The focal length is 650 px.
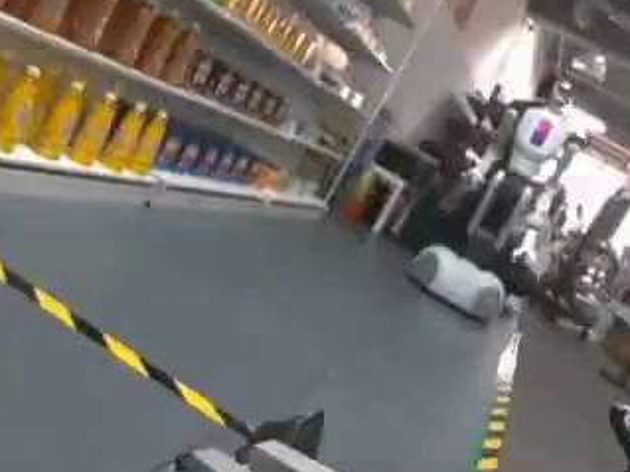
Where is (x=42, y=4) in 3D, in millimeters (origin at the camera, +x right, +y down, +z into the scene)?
(-769, -665, 2064)

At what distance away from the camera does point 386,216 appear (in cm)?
564.2

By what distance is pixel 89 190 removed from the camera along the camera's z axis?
7.986 feet

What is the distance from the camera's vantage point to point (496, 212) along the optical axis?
4.543m

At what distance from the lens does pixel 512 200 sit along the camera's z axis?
4521 millimetres

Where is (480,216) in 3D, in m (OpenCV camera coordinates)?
(1.207, -0.145, 4.568)

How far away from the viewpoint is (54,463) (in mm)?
983

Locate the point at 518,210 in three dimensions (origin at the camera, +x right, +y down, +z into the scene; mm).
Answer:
(1478, -190, 4523)

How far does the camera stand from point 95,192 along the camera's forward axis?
2473 mm

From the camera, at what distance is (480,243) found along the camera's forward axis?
460.6 centimetres

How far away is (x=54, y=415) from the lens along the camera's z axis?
1.097 m

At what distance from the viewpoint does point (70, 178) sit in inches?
91.49
